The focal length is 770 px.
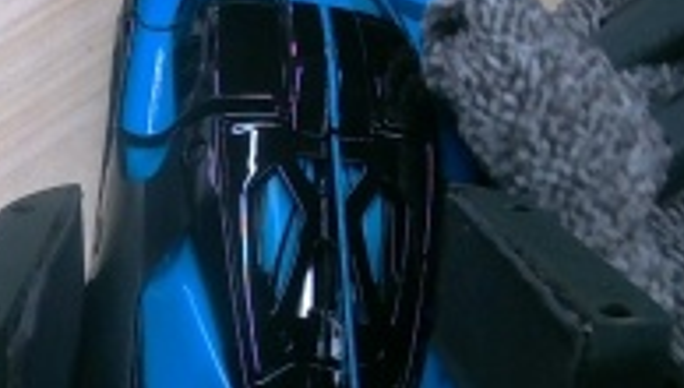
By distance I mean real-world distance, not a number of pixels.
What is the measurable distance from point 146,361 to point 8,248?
20 millimetres

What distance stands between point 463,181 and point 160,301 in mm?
46

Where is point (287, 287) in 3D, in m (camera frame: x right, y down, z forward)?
(-0.007, 0.011, 0.088)

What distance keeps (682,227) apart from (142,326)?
0.096m

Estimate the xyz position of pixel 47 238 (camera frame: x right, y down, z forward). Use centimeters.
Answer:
(-3.3, 0.5, 8.1)

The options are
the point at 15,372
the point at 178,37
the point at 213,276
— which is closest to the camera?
the point at 15,372

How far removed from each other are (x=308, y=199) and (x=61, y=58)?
0.277 ft

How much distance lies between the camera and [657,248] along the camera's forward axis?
0.441 ft

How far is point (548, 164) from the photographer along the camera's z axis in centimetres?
12.1

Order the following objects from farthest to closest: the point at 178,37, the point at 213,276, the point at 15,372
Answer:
the point at 178,37 → the point at 213,276 → the point at 15,372

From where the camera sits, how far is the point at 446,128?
0.113 meters

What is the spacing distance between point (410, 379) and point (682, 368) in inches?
1.10

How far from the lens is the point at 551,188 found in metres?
0.121

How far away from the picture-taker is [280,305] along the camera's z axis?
8.7 centimetres

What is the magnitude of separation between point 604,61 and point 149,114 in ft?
0.232

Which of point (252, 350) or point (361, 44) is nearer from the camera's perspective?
point (252, 350)

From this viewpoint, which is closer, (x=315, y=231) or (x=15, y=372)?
(x=15, y=372)

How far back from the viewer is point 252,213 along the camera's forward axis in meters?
0.091

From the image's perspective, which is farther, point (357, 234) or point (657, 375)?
point (357, 234)

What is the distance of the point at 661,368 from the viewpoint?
73 mm

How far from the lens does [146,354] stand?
83 millimetres

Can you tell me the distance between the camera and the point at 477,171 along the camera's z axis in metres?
0.112

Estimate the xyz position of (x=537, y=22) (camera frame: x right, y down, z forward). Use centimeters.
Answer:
(2.9, -2.6, 12.6)
